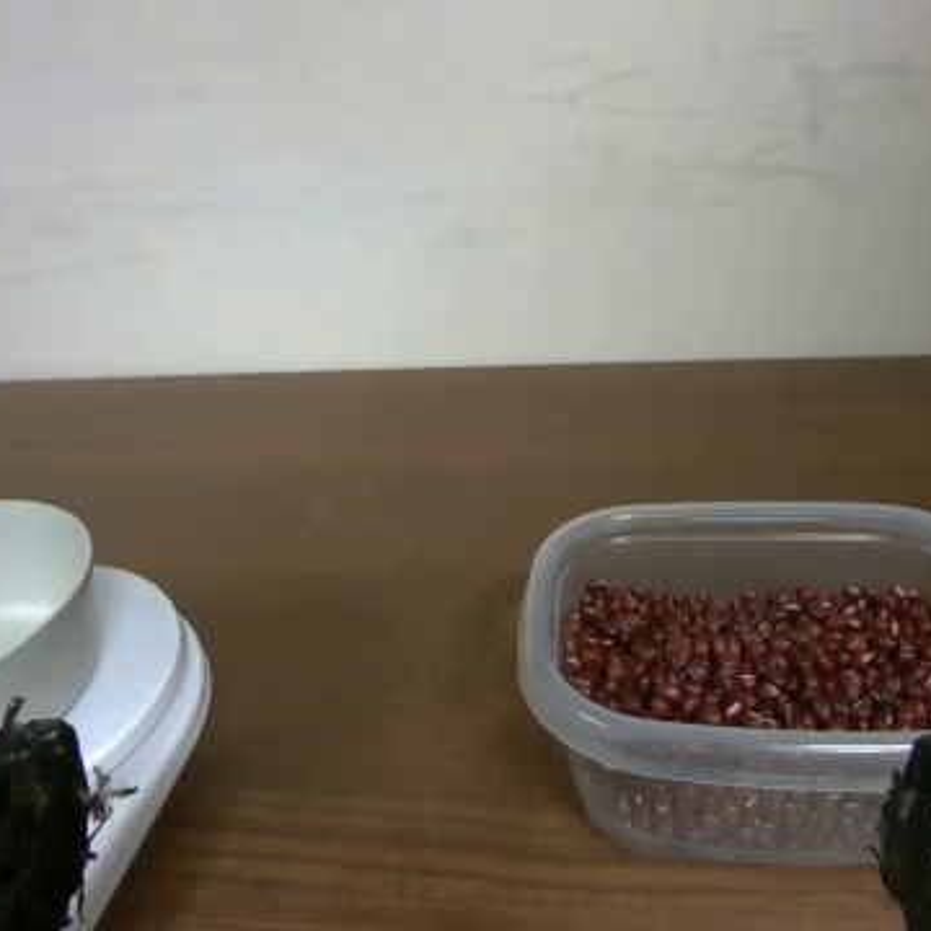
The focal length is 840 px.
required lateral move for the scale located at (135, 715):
left
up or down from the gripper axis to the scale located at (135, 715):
down
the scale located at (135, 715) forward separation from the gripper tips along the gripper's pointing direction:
6 in
